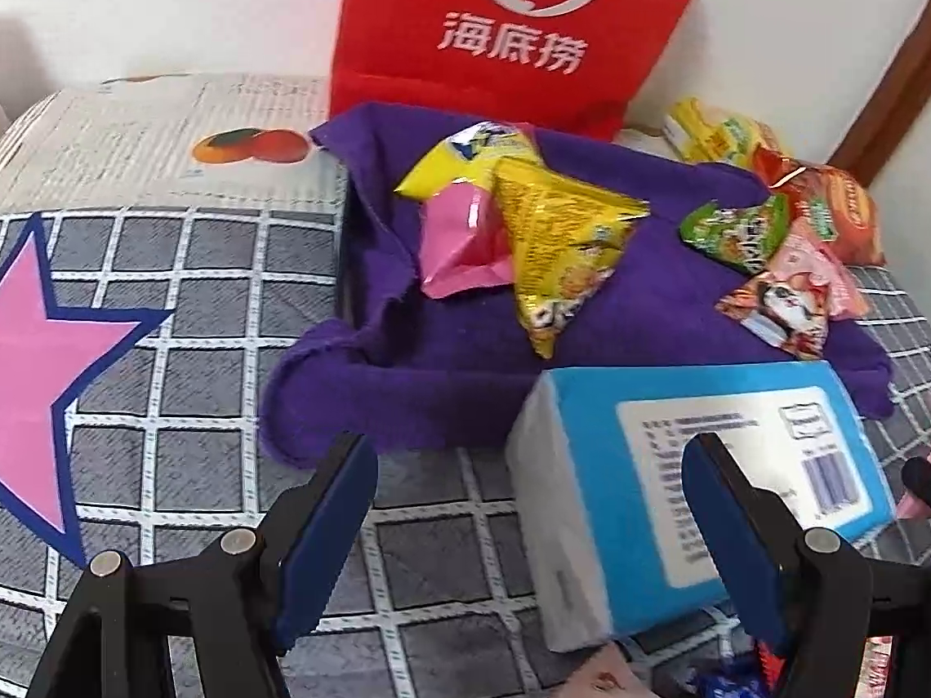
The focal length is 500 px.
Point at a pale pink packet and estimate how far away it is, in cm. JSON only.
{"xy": [463, 229], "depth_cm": 22.6}
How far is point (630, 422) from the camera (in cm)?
15.6
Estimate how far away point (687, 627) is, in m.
0.16
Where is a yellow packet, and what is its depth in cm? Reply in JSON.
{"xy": [567, 229], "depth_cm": 21.2}
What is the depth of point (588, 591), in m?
0.13
